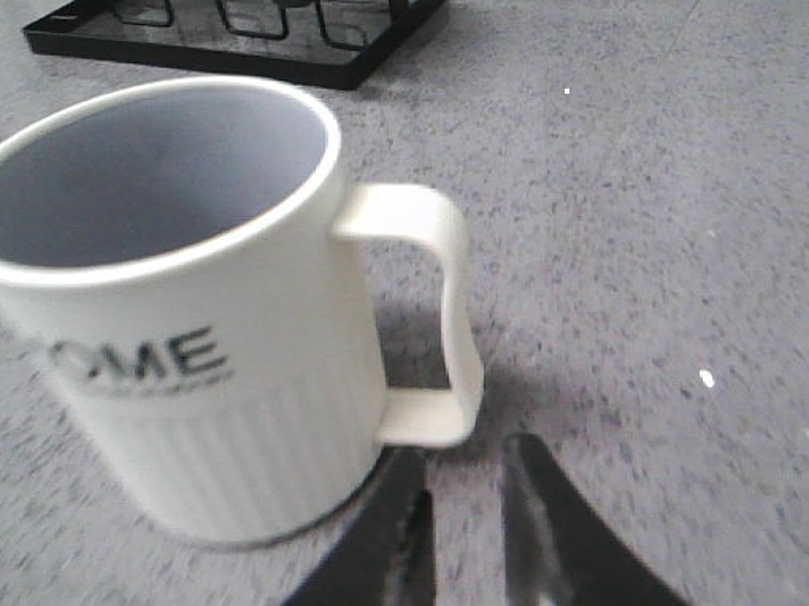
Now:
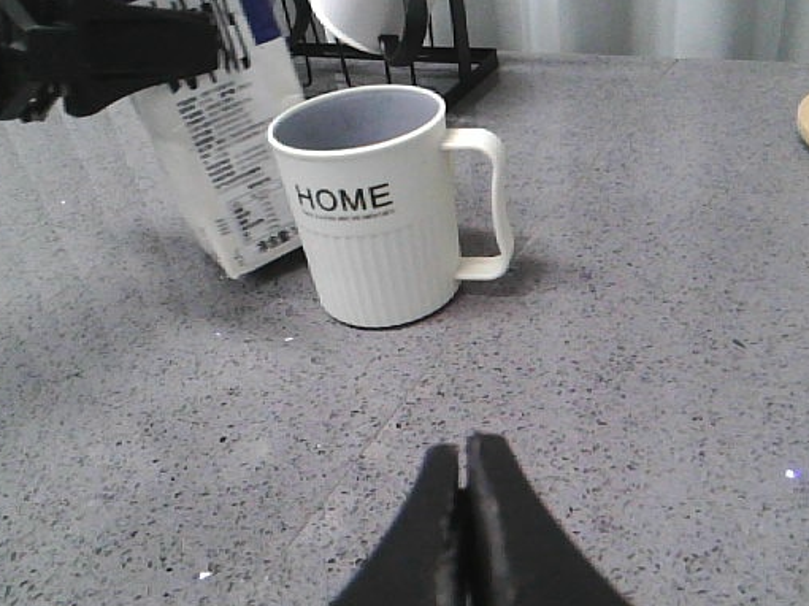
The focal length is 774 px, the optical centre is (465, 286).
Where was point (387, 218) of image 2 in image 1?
[219, 387]
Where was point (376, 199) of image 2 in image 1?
[188, 358]
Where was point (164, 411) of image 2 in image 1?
out of view
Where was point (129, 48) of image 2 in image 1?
out of view
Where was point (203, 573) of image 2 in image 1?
out of view
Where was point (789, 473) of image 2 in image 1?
out of view
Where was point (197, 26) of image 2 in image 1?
out of view
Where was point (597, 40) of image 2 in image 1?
out of view
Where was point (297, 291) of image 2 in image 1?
hidden
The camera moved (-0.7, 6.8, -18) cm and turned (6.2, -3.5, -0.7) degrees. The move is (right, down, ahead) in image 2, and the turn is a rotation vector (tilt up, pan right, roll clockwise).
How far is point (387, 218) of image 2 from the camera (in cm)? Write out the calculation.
Same point in image 1: (219, 387)
Lens distortion: small
Corrected for the turn = (219, 387) rotated by (-6.2, 3.5, 0.7) degrees = (264, 468)
Parallax in y = 468 - 218 = 250 px
Pixels from centre = 468 - 286 = 182 px
Depth = (focal length × move down - pixels from centre × move ahead) / parallax = (774 × 6.8 - 182 × (-18)) / 250 = (5263.2 - (-3276)) / 250 = 8539.2 / 250 = 34.2 cm
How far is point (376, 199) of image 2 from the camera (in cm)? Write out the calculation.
Same point in image 1: (188, 358)
Lens distortion: small
Corrected for the turn = (188, 358) rotated by (-6.2, 3.5, 0.7) degrees = (235, 438)
Parallax in y = 438 - 199 = 239 px
Pixels from centre = 438 - 286 = 152 px
Depth = (focal length × move down - pixels from centre × move ahead) / parallax = (774 × 6.8 - 152 × (-18)) / 239 = (5263.2 - (-2736)) / 239 = 7999.2 / 239 = 33.5 cm
